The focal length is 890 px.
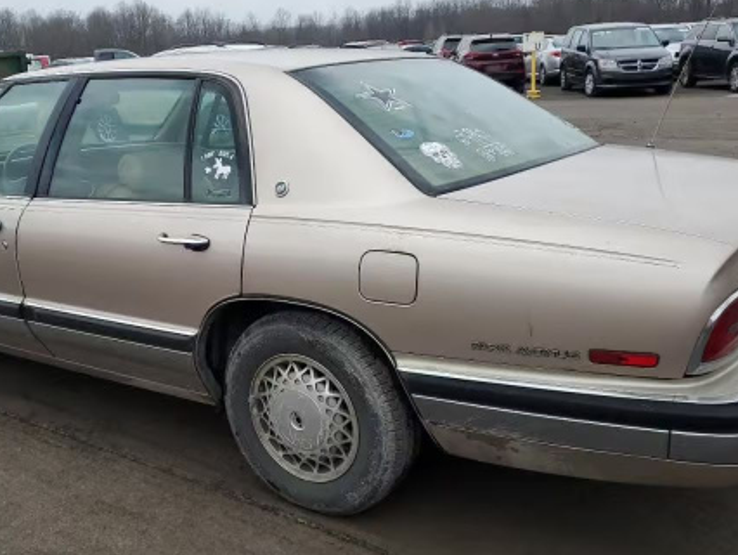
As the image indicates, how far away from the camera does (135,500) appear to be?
10.8 ft

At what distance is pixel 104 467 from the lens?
11.6 feet

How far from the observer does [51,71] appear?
390 cm

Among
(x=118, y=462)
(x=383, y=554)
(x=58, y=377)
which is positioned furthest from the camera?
(x=58, y=377)

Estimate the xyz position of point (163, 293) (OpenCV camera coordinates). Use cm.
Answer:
(-75, 6, 322)

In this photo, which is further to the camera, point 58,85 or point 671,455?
point 58,85

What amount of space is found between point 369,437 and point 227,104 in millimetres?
1294

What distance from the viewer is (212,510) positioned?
10.5ft

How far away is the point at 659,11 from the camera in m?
67.7

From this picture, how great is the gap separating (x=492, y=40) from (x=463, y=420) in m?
22.8

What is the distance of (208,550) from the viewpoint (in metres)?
2.95

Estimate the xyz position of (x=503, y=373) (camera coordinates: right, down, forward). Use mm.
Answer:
(386, 279, 2613)

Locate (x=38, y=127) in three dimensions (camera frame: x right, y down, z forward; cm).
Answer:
(-142, -65, 377)

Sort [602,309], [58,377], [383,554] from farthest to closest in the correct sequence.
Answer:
1. [58,377]
2. [383,554]
3. [602,309]

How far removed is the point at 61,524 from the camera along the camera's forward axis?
3.11m

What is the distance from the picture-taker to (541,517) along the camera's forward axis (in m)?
3.17

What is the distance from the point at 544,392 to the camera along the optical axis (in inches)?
100

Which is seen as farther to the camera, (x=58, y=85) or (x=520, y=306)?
(x=58, y=85)

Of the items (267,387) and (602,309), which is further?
(267,387)

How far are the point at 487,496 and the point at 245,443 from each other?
0.92m

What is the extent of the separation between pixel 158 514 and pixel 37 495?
0.52 metres

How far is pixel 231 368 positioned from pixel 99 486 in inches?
30.4

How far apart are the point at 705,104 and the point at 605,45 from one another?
3.98 meters
